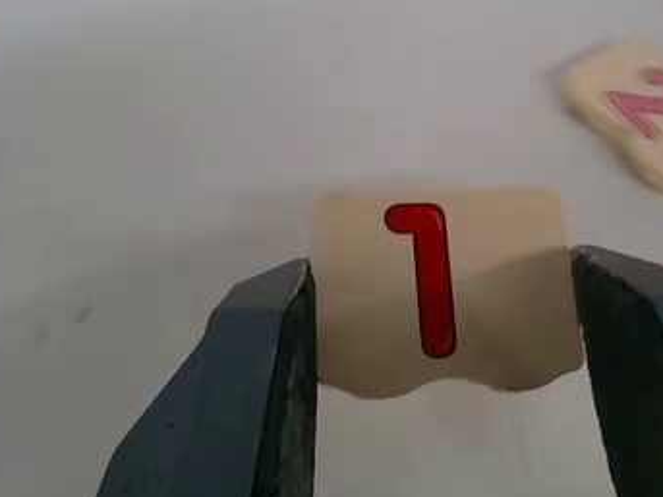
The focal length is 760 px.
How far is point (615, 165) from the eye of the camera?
15.1cm

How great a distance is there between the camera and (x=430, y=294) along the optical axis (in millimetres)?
100

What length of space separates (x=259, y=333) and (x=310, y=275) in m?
0.024

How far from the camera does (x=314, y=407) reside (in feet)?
0.311

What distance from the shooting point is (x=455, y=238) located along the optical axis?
0.102 meters

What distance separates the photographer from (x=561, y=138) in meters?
0.152

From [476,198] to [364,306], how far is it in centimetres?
2.2

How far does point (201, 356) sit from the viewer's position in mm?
74

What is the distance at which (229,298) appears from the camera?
0.088 metres

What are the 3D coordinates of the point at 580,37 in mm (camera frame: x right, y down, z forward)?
(57, -48, 167)

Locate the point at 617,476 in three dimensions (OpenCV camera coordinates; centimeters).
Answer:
(3.3, 2.6, 8.6)

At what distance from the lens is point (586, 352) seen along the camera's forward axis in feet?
0.320
